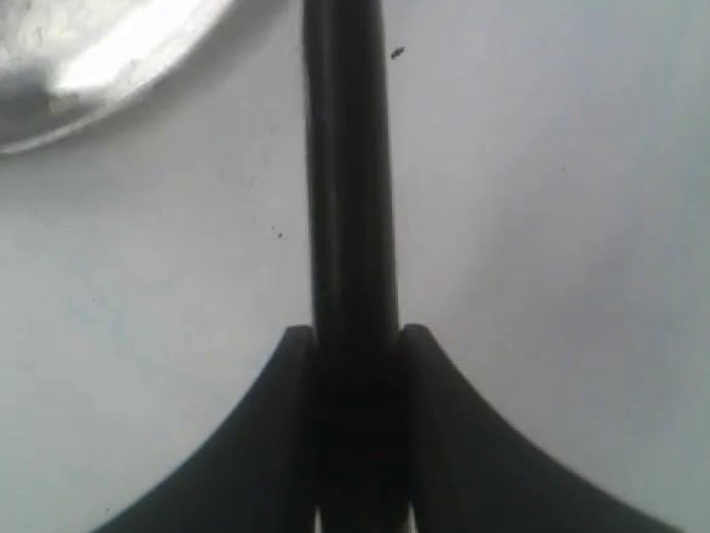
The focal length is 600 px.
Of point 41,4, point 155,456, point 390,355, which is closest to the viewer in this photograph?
point 390,355

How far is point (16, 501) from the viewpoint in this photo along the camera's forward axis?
0.725ft

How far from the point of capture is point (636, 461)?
0.208 metres

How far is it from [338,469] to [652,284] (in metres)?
0.152

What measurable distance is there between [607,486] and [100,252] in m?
0.186

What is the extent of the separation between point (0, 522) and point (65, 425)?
4.9cm

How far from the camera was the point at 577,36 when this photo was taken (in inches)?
6.85

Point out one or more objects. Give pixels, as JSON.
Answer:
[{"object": "knife", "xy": [347, 162]}]

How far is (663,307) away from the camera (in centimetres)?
19.4

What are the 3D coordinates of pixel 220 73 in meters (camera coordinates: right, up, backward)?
(-0.040, 0.058, -0.179)

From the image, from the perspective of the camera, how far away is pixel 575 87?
17.8 centimetres

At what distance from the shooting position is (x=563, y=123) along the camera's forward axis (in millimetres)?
180

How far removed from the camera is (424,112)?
0.592 feet

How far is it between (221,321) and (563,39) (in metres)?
0.136

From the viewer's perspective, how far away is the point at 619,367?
0.200 m

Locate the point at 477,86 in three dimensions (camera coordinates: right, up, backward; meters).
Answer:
(0.036, 0.053, -0.178)

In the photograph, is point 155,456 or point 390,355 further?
point 155,456
